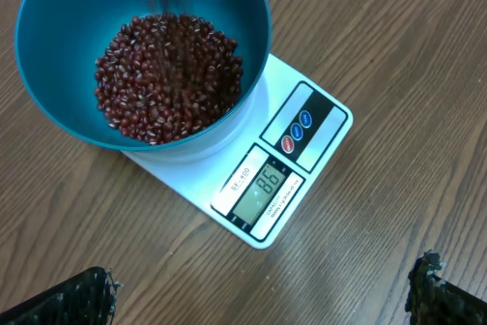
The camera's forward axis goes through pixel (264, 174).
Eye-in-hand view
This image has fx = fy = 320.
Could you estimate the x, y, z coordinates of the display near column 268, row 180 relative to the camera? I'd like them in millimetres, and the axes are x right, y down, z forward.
3, 5, 272
